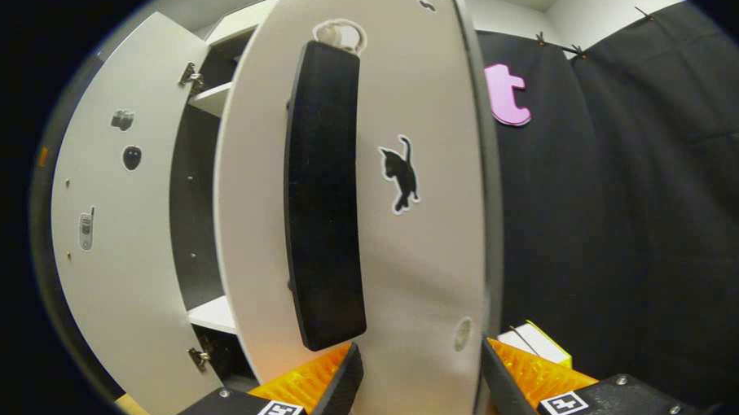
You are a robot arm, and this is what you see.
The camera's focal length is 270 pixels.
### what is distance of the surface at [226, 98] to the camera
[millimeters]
426 millimeters

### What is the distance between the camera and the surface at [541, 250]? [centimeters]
65.5 centimeters

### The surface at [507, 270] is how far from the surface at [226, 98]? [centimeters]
87.9 centimeters

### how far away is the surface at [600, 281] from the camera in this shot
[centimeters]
58.8 centimeters

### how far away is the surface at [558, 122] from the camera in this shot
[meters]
0.684 meters

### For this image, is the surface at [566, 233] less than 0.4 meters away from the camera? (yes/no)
no

